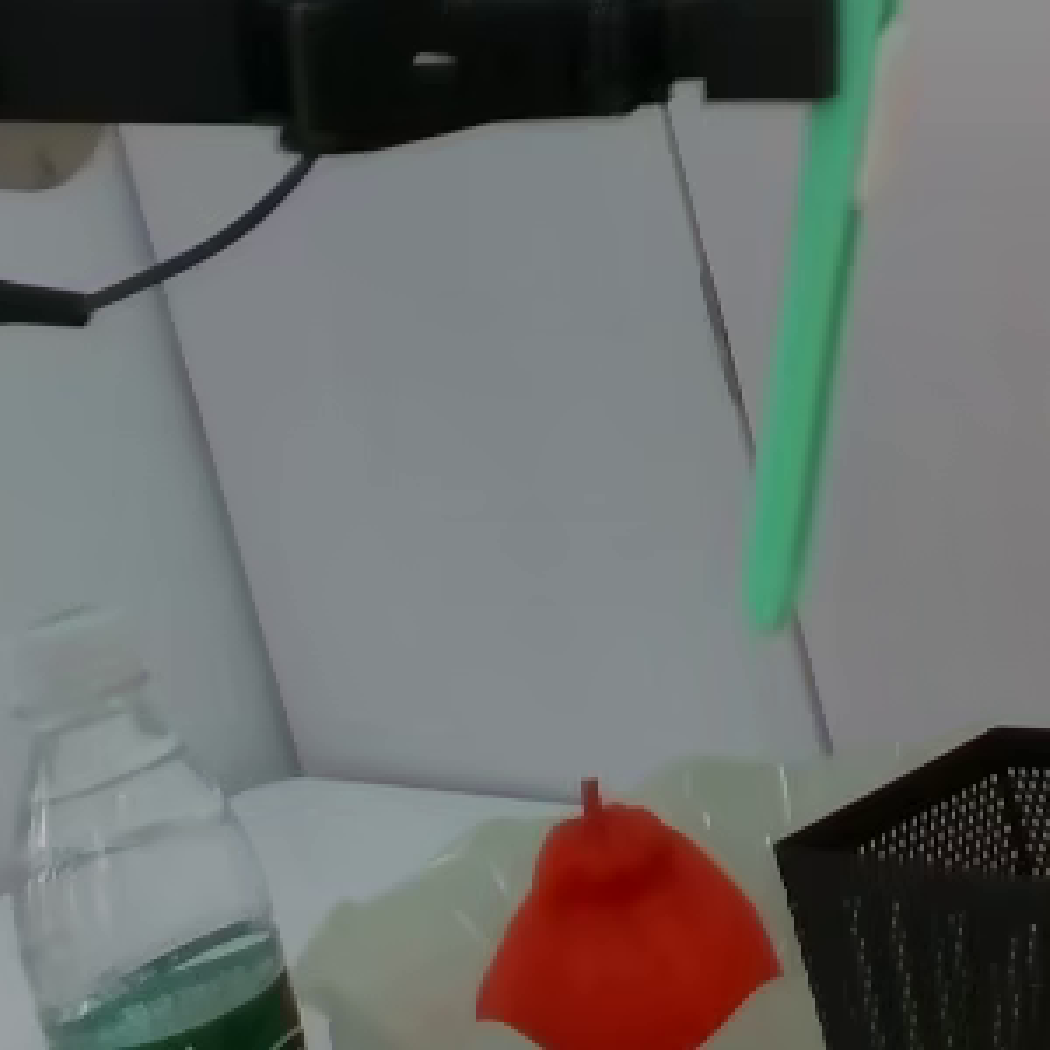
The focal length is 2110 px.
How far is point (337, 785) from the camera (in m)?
1.02
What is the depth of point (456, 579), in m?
0.92
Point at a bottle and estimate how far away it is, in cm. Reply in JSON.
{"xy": [145, 908], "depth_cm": 49.2}
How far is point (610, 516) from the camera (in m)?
0.82
